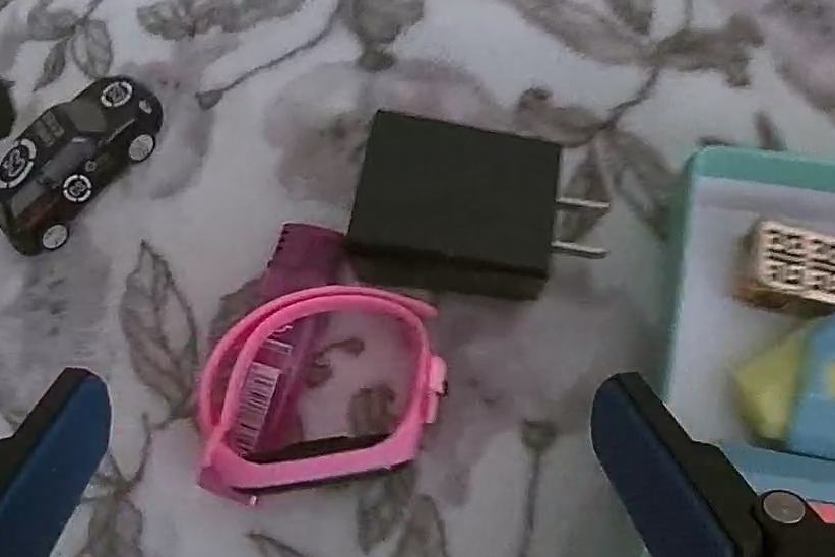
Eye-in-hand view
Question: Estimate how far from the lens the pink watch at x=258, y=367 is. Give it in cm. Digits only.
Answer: 16.2

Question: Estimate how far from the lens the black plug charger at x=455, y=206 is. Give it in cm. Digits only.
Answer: 15.3

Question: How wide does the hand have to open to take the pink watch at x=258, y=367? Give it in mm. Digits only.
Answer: 61

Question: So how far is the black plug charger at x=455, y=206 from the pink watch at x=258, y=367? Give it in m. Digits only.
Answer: 0.067

